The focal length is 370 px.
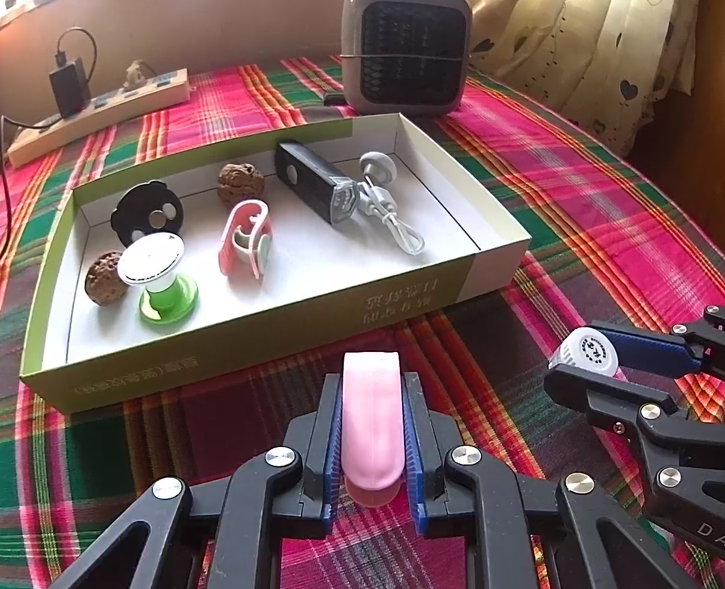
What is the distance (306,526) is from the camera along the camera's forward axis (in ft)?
0.221

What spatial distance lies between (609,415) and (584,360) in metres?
0.029

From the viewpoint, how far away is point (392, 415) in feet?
0.339

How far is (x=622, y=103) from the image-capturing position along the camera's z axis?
2.073 ft

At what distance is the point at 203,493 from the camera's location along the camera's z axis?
0.071 meters

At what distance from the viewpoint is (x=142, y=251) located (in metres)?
0.152

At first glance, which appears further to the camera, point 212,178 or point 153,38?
point 153,38

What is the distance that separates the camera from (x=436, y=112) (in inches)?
12.80

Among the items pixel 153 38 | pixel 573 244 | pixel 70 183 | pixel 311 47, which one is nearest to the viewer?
pixel 573 244

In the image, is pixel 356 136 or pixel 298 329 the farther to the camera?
pixel 356 136

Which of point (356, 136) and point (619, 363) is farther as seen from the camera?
point (356, 136)

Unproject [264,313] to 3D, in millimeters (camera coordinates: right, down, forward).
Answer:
(-35, 7, 131)

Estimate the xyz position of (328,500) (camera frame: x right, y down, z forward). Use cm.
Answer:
(-0.8, 4.5, 7.2)

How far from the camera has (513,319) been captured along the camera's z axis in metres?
0.182

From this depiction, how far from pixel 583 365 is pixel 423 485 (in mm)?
93

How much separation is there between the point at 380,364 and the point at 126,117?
0.425m

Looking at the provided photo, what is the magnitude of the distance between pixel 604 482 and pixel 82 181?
16.71 inches

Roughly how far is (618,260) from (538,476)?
0.569ft

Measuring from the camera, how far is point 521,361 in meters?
0.166

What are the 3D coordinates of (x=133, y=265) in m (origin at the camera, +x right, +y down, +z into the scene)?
(-0.104, -0.013, 0.146)

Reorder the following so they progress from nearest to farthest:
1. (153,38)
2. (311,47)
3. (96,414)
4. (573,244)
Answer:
1. (96,414)
2. (573,244)
3. (153,38)
4. (311,47)

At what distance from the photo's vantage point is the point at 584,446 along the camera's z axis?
13.8 centimetres

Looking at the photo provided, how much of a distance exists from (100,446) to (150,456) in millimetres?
28
